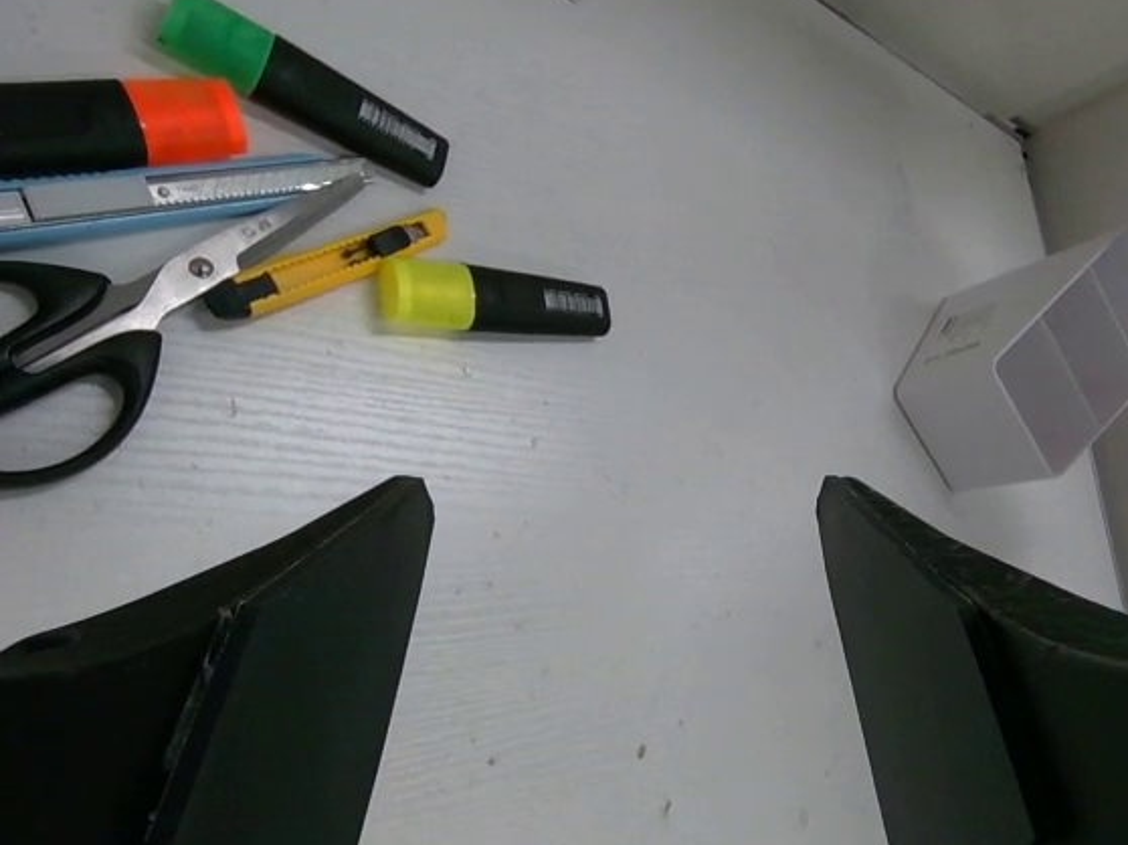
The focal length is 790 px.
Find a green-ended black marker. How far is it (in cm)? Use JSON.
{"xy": [209, 35], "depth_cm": 26.5}
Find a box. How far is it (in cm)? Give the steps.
Position in the image: (1031, 358)
Edges: (999, 277), (1083, 452)
Size in the image = √((1083 − 999)² + (452 − 277)²) = 194 px
Physical size ≈ 12.8 cm
Distance from the camera = focal length × physical size ÷ size in the image = 790 × 12.8 ÷ 194 = 52.1 cm
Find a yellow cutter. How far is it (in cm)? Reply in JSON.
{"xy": [286, 282], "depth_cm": 27.2}
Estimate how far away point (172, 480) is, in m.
0.241
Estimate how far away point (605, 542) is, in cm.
34.3
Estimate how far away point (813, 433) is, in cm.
46.1
